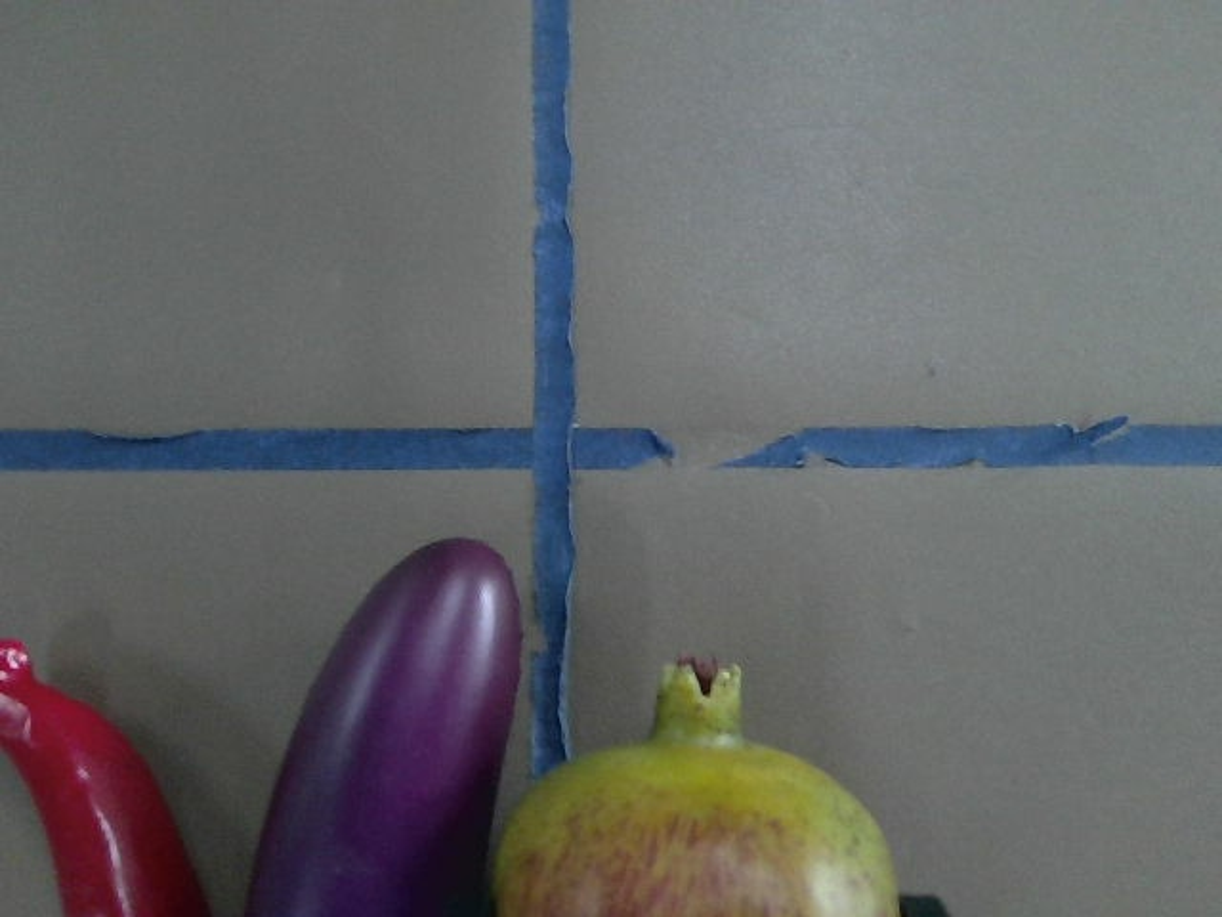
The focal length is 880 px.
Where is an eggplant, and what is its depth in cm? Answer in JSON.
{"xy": [384, 797], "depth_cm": 15.7}
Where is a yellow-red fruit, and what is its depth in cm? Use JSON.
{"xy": [697, 820], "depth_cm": 13.4}
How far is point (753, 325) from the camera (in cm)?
21.7
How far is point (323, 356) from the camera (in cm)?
21.5
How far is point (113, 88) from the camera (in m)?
0.23
